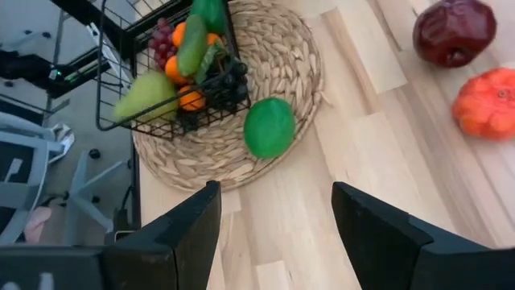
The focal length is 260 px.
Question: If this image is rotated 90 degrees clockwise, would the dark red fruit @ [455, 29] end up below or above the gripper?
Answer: below

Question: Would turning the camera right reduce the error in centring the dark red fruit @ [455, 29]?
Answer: yes

